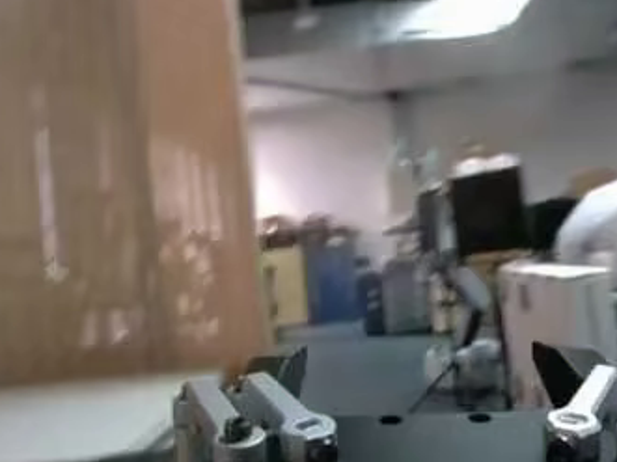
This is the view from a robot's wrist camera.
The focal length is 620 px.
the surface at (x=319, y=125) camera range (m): 4.53
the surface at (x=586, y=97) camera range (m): 4.06
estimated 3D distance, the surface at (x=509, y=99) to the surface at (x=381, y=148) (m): 0.99
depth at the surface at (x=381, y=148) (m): 4.44
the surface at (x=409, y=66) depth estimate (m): 4.36
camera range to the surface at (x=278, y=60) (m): 4.54
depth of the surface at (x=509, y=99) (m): 4.20
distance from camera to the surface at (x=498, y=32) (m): 4.18
